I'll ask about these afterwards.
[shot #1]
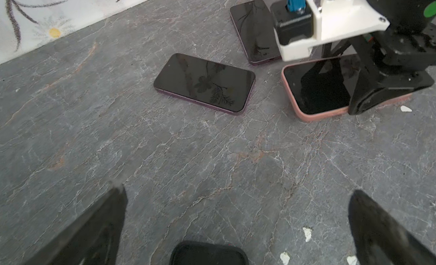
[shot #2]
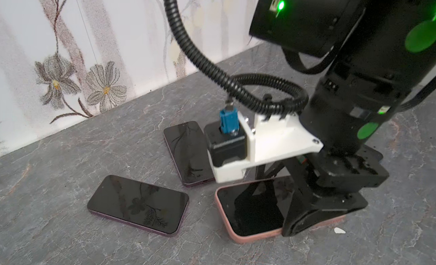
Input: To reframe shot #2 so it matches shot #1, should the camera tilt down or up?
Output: down
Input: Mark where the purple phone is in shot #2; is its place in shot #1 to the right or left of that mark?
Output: right
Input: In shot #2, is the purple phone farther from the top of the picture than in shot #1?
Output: yes
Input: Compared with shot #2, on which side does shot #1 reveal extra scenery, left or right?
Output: left
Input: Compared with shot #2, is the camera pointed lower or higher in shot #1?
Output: lower
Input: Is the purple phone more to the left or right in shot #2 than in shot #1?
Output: left
